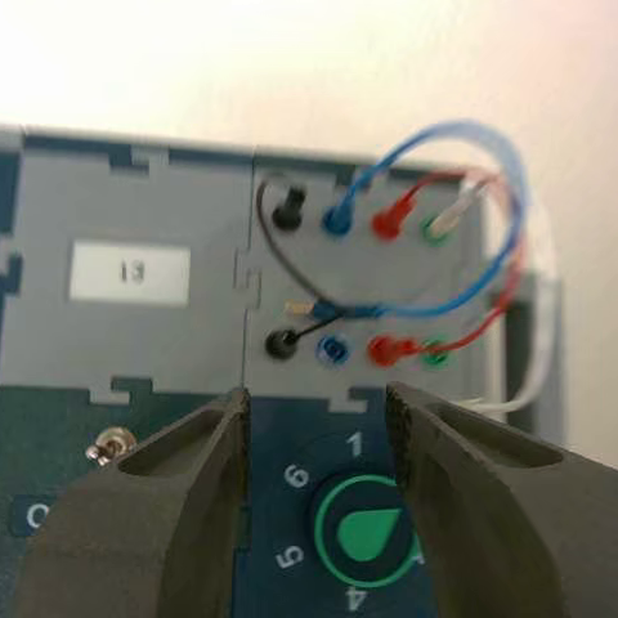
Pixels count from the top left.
Need the pale rectangular display located at (121, 273)'s length. Report lengths in inches. Approximately 1.9 inches.
Does the pale rectangular display located at (121, 273) fit in 2 inches of space side to side? Yes.
